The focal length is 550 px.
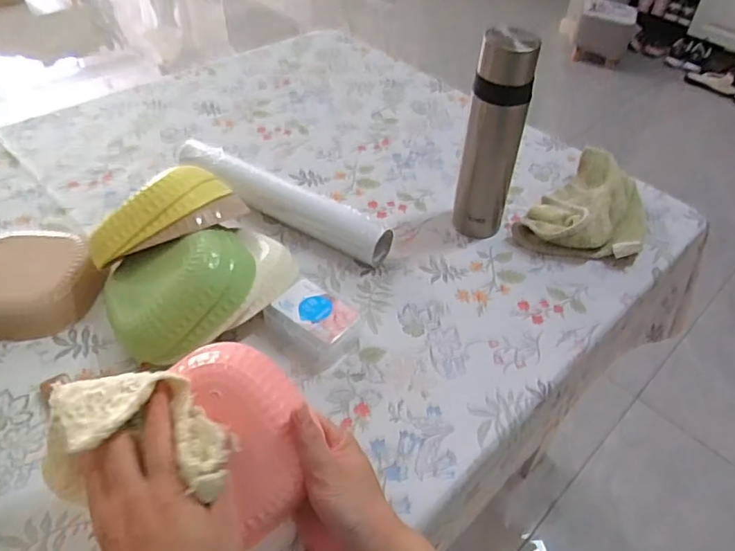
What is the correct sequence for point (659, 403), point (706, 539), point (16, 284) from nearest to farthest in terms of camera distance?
1. point (16, 284)
2. point (706, 539)
3. point (659, 403)

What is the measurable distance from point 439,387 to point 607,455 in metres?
0.906

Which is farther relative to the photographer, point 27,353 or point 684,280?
point 684,280

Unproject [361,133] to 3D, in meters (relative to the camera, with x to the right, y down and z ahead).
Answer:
(-0.009, -0.221, 0.862)

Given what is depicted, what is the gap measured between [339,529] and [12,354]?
0.373m

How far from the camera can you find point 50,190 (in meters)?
0.730

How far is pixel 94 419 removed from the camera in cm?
36.7

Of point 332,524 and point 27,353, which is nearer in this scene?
point 332,524

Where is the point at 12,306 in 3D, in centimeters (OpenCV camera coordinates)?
(-34.6, 3.1, 56.8)

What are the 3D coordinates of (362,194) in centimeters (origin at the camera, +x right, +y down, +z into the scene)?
(-0.6, -10.9, 74.6)

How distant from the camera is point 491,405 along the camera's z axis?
0.516 m

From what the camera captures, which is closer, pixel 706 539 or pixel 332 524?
pixel 332 524

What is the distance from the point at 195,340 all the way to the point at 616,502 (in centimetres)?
107.9

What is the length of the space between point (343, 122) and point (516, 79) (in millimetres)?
378

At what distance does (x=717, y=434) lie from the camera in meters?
1.302

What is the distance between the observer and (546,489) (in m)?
1.203

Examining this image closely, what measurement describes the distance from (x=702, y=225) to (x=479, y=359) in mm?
407

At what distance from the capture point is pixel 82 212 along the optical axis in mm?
697

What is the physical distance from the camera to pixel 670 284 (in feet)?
2.435

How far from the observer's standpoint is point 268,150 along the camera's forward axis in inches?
32.12

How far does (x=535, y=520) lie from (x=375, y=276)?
2.797 ft

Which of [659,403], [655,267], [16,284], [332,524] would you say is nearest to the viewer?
[332,524]

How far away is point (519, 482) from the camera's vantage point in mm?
1223
